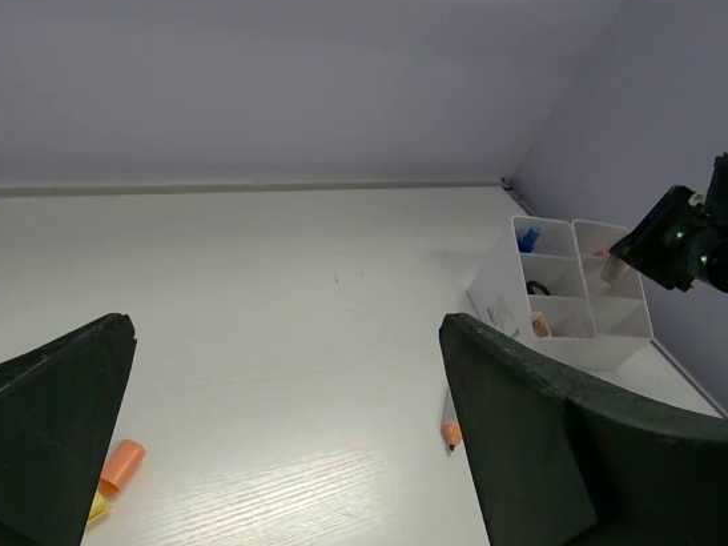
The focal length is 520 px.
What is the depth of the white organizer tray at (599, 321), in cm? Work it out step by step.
Physical size ~ 22.6 cm
Opposite edges: (497, 244), (651, 328)
Apparent size = sqrt((651 - 497)**2 + (328 - 244)**2) = 175 px
Distance = focal length * physical size / apparent size = 520 * 22.6 / 175 = 67.2 cm
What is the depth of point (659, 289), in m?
0.81
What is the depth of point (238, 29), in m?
0.64
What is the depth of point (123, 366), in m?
0.14
